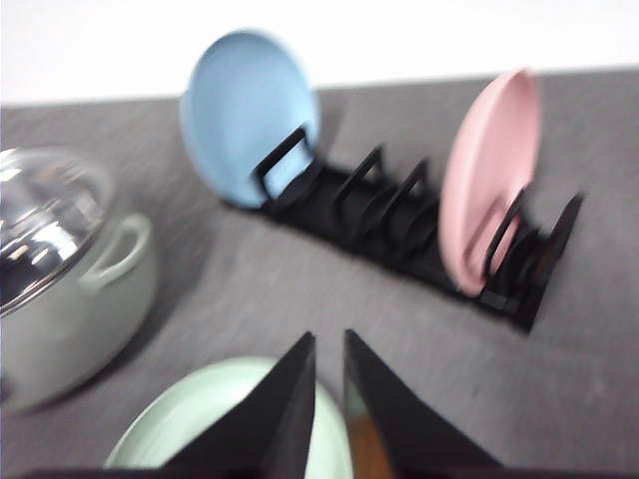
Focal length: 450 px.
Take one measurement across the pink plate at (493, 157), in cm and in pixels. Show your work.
Actual span ≈ 18.7 cm
Opposite edges: (453, 279), (523, 70)
Span in the image = sqrt((523 - 453)^2 + (279 - 70)^2) = 220 px
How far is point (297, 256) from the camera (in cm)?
53.1
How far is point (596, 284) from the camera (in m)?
0.460
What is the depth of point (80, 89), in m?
0.851
